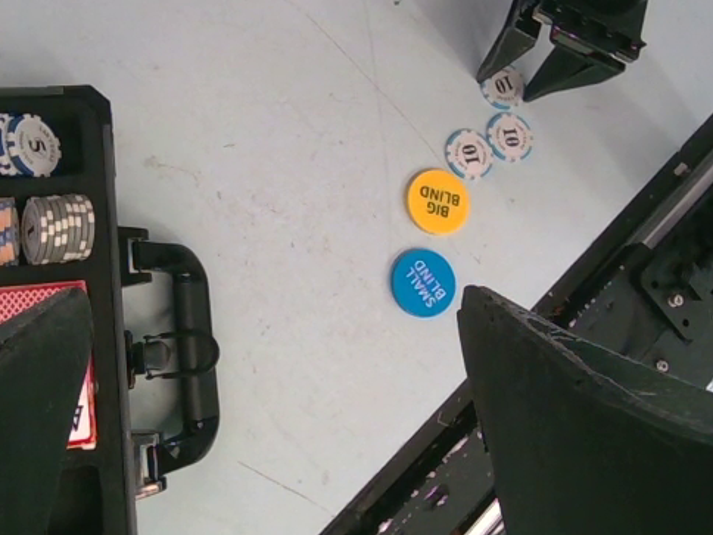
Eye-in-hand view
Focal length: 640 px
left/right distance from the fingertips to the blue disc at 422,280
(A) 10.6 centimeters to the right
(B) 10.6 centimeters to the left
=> (A)
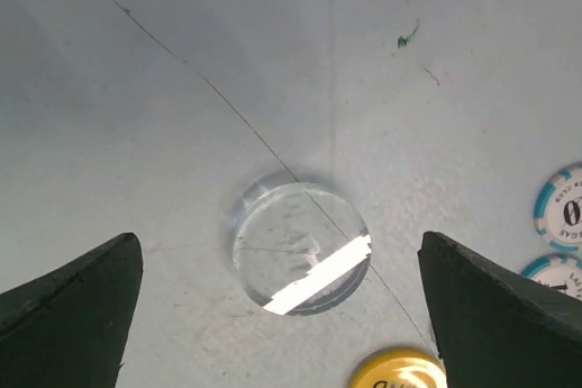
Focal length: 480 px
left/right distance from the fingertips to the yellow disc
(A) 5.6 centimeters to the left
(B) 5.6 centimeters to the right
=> (B)
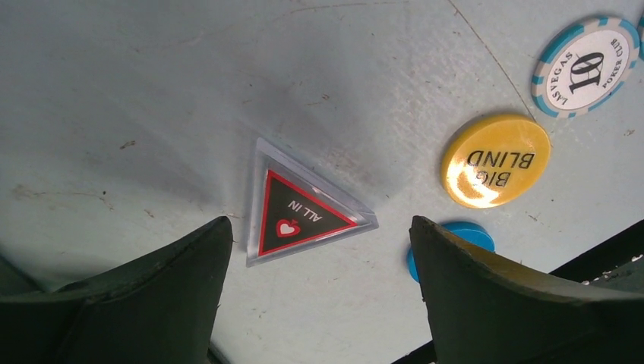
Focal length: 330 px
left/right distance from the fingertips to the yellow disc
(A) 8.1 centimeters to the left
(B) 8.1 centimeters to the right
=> (B)
